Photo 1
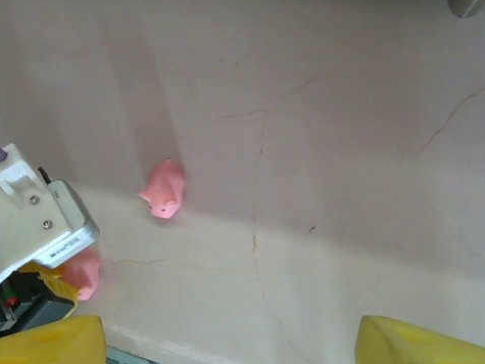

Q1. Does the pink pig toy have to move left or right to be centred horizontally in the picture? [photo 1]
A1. Right

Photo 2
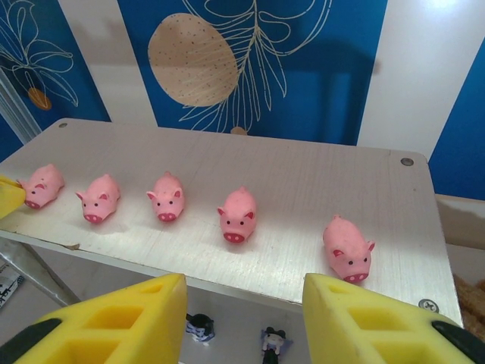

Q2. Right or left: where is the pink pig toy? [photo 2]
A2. Right

